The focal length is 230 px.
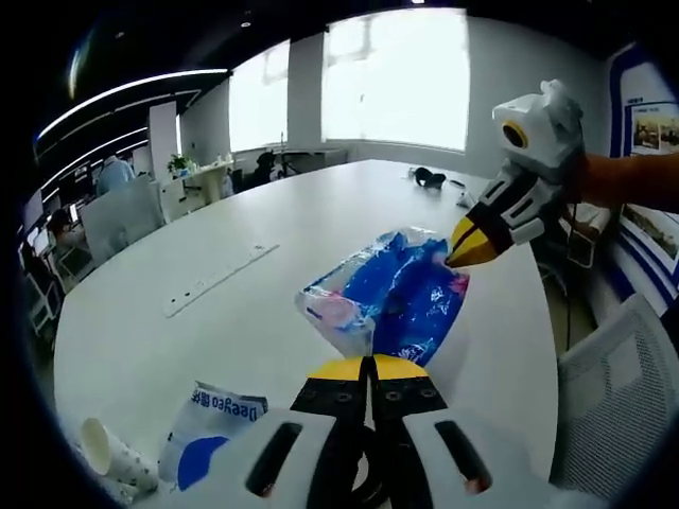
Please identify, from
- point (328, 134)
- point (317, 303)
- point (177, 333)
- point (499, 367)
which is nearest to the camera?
point (317, 303)

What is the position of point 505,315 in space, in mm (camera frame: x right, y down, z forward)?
(235, 88, 301)

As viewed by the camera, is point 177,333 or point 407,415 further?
point 177,333

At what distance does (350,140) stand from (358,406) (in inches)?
107.59

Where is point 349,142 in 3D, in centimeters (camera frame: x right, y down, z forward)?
(-12.4, -139.5, 238.5)

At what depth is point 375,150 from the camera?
7.517 feet

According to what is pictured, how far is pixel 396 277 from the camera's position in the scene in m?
0.174

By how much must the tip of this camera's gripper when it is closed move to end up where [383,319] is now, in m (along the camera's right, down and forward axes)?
(0.018, -0.012, 0.020)

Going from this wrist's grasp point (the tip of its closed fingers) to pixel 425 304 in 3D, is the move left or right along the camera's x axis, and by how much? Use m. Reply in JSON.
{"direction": "right", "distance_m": 0.054}

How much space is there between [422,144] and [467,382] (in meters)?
2.344

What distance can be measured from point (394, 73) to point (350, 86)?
1.823 feet

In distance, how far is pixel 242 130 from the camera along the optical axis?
311.6 centimetres

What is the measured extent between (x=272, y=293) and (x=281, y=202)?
1.698 ft

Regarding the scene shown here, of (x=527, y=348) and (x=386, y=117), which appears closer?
(x=527, y=348)

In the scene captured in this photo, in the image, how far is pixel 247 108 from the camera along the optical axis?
2851 mm

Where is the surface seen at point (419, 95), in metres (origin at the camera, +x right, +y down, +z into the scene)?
(0.616, -1.709, 1.804)

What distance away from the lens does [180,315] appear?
0.280m

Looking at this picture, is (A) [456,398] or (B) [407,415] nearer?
(B) [407,415]

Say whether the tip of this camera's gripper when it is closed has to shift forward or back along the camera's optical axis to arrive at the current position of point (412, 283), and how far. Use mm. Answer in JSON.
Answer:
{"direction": "forward", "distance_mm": 50}

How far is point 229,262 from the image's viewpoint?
0.420 meters

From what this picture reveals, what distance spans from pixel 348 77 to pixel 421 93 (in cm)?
92.3

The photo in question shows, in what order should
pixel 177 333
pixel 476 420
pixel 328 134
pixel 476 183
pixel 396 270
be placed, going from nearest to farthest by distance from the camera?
pixel 476 420 → pixel 396 270 → pixel 177 333 → pixel 476 183 → pixel 328 134

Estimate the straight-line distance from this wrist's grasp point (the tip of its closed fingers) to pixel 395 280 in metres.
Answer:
0.066

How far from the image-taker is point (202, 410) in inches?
6.05

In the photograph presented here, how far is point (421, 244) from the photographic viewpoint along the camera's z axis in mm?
202

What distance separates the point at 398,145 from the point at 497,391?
94.89 inches

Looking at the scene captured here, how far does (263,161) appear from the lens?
2216 mm
